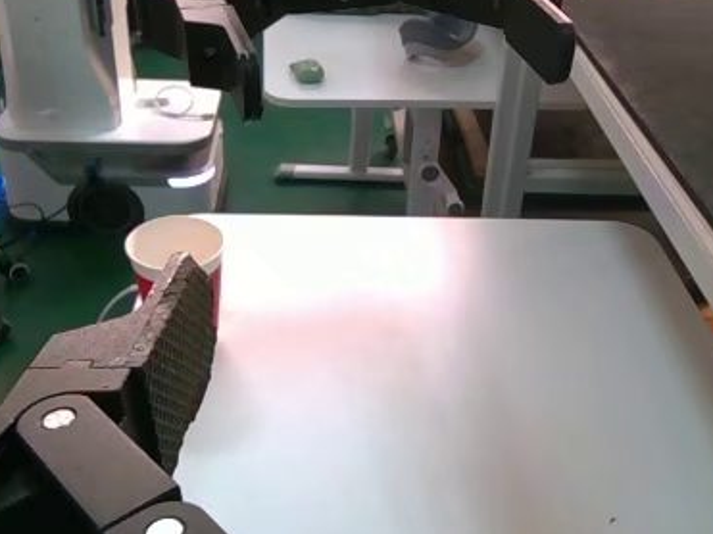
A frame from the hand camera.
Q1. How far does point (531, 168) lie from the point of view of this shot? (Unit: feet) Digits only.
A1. 4.2

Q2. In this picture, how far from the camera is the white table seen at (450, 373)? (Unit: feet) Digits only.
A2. 2.6

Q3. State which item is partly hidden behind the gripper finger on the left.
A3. A paper cup

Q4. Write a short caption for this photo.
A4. Robot gripper beside a workshop tabletop

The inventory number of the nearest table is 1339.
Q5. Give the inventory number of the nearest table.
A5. The nearest table's inventory number is 1339.

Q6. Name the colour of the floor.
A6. Green

